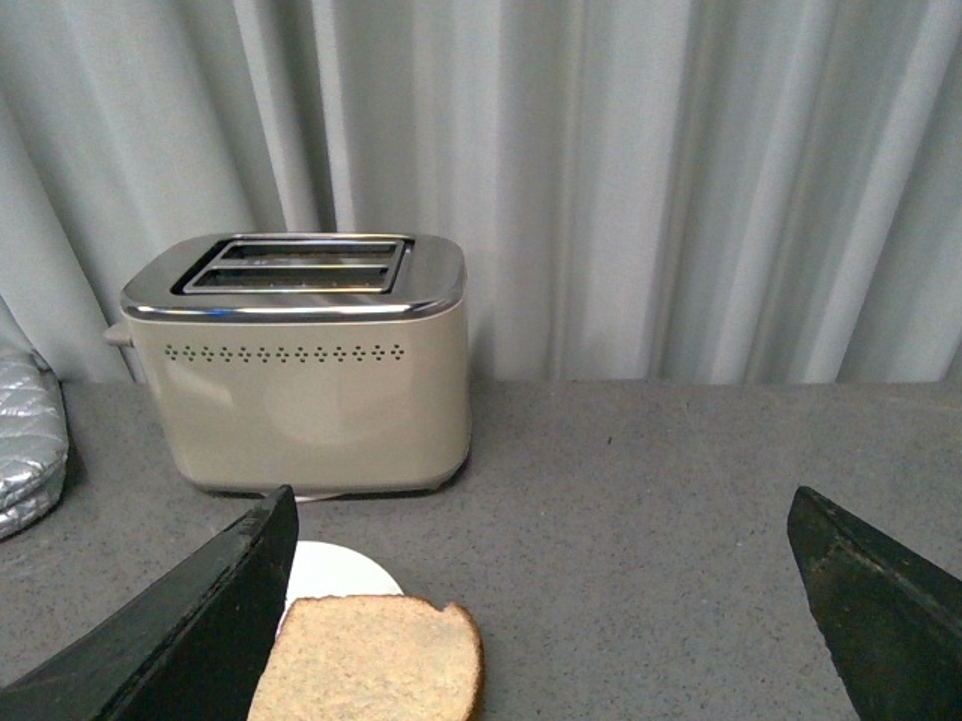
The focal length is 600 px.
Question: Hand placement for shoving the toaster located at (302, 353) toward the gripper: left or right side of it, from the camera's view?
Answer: left

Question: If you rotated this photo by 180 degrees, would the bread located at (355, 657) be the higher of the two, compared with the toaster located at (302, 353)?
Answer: yes

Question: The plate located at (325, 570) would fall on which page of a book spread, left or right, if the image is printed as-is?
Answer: left

